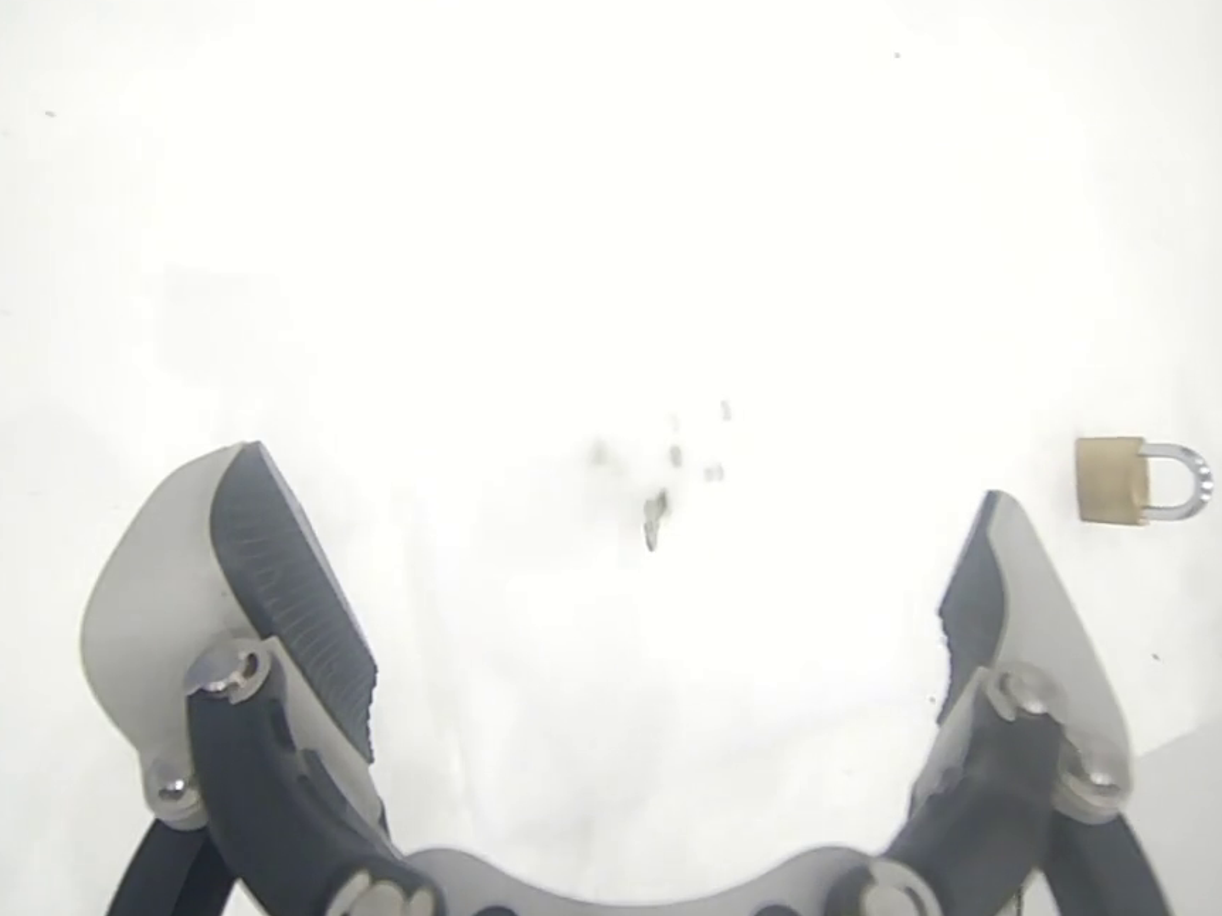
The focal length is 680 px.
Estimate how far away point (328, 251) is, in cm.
22.8
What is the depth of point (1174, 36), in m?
0.386
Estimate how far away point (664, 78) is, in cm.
27.1
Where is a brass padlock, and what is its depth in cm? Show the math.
Pixel: (1114, 462)
Edges: (1144, 440), (1144, 522)
Span in the image = 522 - 440 = 82 px
True span: about 4.1 cm
Depth = focal length * true span / span in the image = 680 * 4.1 / 82 = 34.0 cm
